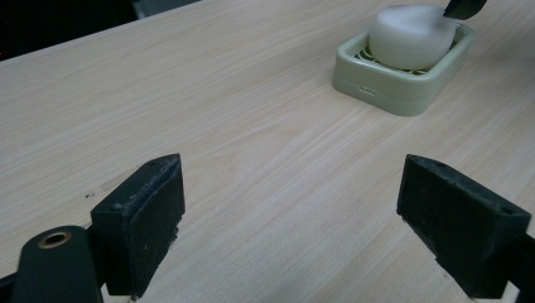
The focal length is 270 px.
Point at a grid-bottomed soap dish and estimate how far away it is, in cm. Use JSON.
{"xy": [401, 91], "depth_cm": 21.5}
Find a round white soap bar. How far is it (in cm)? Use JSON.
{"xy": [411, 30], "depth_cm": 21.7}
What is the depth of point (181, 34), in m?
0.371
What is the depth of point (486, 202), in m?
0.065
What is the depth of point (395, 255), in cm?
15.1
